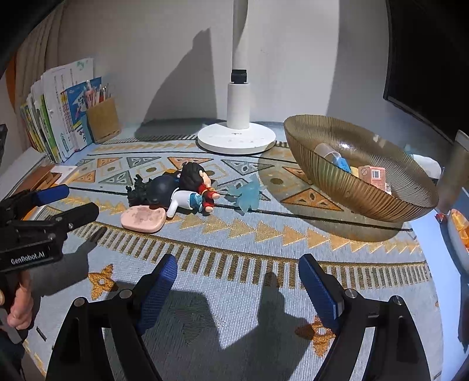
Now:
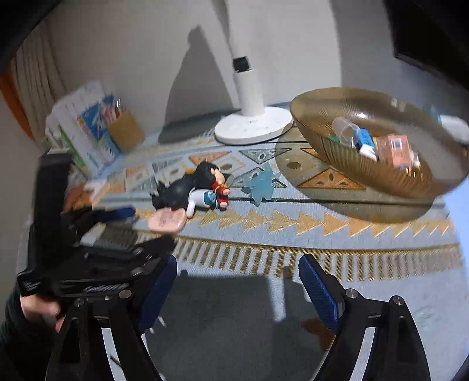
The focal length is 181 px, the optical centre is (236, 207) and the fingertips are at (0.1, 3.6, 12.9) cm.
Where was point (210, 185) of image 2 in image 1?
[196, 187]
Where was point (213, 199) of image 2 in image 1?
[199, 202]
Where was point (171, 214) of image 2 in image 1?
[149, 212]
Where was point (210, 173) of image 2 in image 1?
[198, 174]
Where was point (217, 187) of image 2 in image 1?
[204, 190]
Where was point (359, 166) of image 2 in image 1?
[346, 185]
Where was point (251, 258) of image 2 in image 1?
[239, 266]
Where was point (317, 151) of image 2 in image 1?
[304, 169]
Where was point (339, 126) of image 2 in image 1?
[323, 151]
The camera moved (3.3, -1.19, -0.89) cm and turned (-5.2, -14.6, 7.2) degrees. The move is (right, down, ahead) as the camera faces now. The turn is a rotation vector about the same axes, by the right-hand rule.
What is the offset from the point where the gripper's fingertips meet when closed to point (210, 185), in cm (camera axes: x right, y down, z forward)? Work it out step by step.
Same point in image 1: (196, 187)
Lens distortion: small
With the camera's turn undone = (196, 187) rotated by (5.2, 14.6, -7.2) degrees = (239, 173)
Parallax in x = 239 − 210 = 29 px
Pixels from centre = 239 − 236 = 3 px
Depth = (focal length × move right − pixels from centre × move ahead) / parallax = (181 × 3.3 − 3 × (-0.89)) / 29 = (597.3 − (-2.67)) / 29 = 599.97 / 29 = 20.7 cm
Right of the camera = (x − centre x) × depth / focal length = (210 − 236) × 20.7 / 181 = -3.0 cm
Down from the camera = (y − centre y) × depth / focal length = (185 − 207) × 20.7 / 181 = -2.5 cm
Offset = (right, down, depth) − fingertips = (-3.0, -2.5, 20.7) − (0.1, 3.6, 12.9) = (-3.1, -6.1, 7.8) cm
Between the fingers? no
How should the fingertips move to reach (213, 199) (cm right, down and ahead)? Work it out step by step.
Same point in image 1: (199, 202)
Lens distortion: small
With the camera's turn undone = (199, 202) rotated by (5.2, 14.6, -7.2) degrees = (244, 187)
Parallax in x = 244 − 213 = 31 px
Pixels from centre = 244 − 236 = 8 px
Depth = (focal length × move right − pixels from centre × move ahead) / parallax = (181 × 3.3 − 8 × (-0.89)) / 31 = (597.3 − (-7.12)) / 31 = 604.42 / 31 = 19.5 cm
Right of the camera = (x − centre x) × depth / focal length = (213 − 236) × 19.5 / 181 = -2.5 cm
Down from the camera = (y − centre y) × depth / focal length = (199 − 207) × 19.5 / 181 = -0.9 cm
Offset = (right, down, depth) − fingertips = (-2.5, -0.9, 19.5) − (0.1, 3.6, 12.9) = (-2.6, -4.5, 6.6) cm
Between the fingers? no
